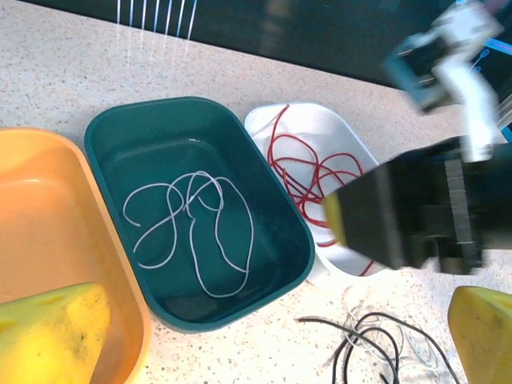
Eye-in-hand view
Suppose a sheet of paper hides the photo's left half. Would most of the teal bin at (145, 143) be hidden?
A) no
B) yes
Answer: B)
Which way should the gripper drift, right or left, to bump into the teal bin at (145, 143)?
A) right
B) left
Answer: B)
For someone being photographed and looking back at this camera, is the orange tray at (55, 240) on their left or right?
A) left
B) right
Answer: B)
